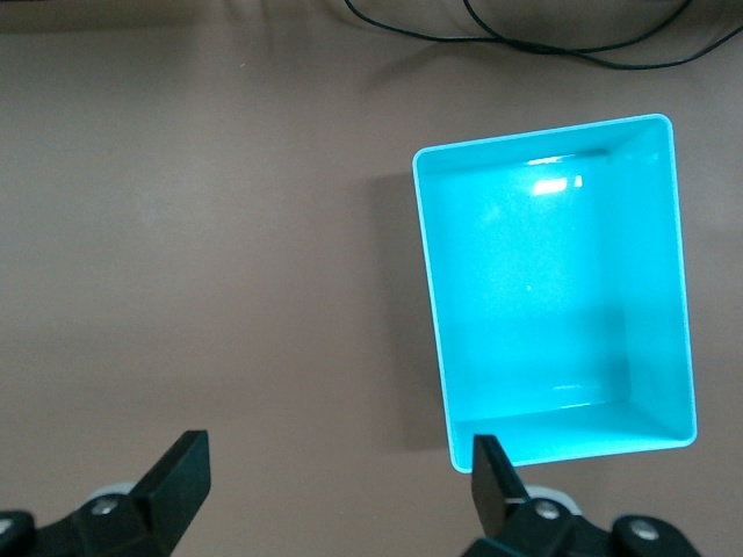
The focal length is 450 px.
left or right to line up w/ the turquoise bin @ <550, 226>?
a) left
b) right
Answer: b
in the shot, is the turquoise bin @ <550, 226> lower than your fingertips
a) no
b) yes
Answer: a
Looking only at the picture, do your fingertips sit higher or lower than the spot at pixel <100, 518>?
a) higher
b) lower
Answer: a
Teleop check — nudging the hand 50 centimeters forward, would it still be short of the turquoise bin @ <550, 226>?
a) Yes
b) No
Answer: b
